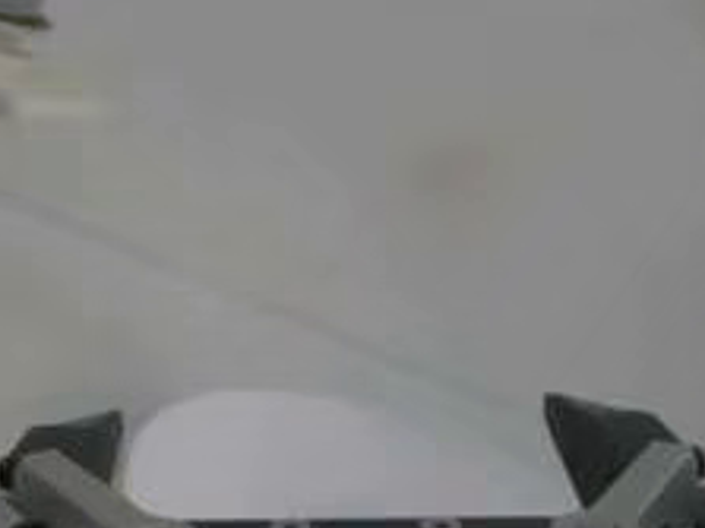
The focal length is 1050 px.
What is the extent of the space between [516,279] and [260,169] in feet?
0.648

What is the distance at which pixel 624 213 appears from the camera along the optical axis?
74.6 centimetres

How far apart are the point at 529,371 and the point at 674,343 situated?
106 millimetres

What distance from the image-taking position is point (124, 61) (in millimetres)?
703

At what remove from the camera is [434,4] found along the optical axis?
71.0 centimetres

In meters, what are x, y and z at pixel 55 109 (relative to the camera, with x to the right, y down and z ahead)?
(-0.097, -0.051, 0.333)

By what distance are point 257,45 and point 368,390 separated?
245 millimetres

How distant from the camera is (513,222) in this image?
742 mm

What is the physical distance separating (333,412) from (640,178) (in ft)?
1.138

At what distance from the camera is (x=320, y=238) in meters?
0.735

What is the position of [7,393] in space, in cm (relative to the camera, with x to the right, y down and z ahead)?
(-14.6, 5.4, 43.8)

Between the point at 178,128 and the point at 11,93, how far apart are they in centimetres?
40.3

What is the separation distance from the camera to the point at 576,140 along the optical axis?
73.4cm

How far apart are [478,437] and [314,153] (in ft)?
0.720

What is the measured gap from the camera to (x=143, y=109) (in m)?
0.710

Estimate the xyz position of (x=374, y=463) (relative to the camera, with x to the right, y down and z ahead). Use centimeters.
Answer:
(0.9, 9.2, 49.6)

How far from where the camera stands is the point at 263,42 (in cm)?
70.7

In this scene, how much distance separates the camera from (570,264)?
0.750 metres
